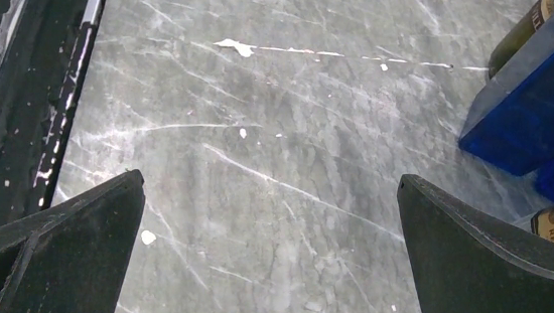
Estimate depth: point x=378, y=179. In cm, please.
35 centimeters
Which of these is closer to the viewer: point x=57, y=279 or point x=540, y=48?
point x=57, y=279
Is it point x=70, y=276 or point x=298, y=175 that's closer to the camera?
point x=70, y=276
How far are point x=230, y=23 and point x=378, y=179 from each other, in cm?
19 centimeters
